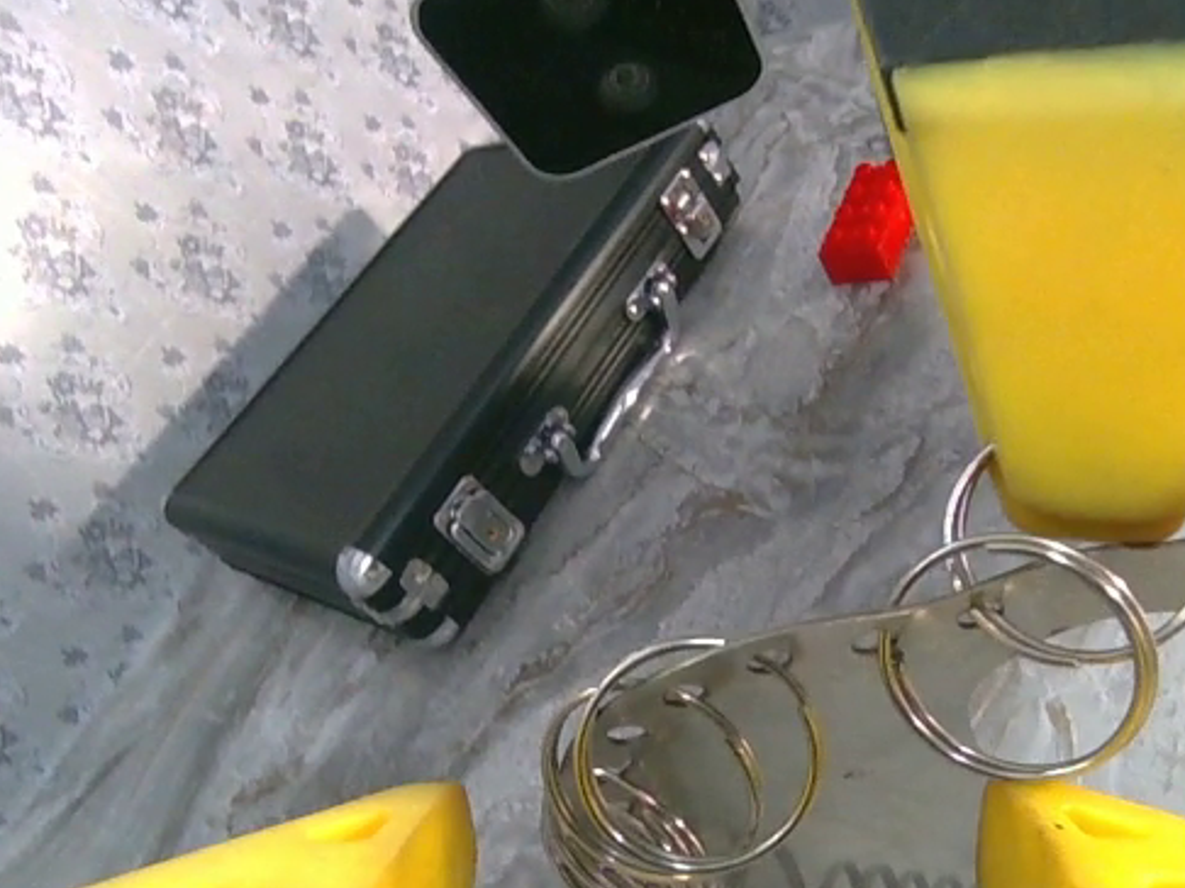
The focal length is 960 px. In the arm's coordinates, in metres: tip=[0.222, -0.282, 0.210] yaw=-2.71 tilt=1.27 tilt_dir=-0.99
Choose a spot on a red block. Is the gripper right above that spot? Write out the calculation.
Red block: pixel (869, 225)
Spot straight below the gripper: below the image
Error right in the image: about 0.000 m
Error up in the image: about 0.349 m
Image right, in the arm's axes = (cos(yaw), sin(yaw)) = (cos(-2.71), sin(-2.71)) = (-0.908, -0.418)
Image up, in the arm's axes = (-sin(yaw), cos(yaw)) = (0.418, -0.908)
Move = error right * image right + error up * image up = 0.000 * (-0.908, -0.418) + 0.349 * (0.418, -0.908) = (0.146, -0.317) m
New position = tip + move = (0.222, -0.282) + (0.146, -0.317) = (0.368, -0.599) m
Length of the move = sqrt(0.146^2 + (-0.317)^2) = 0.349 m
Lined up (within 0.02 m)? 0.349 >= 0.02, so no
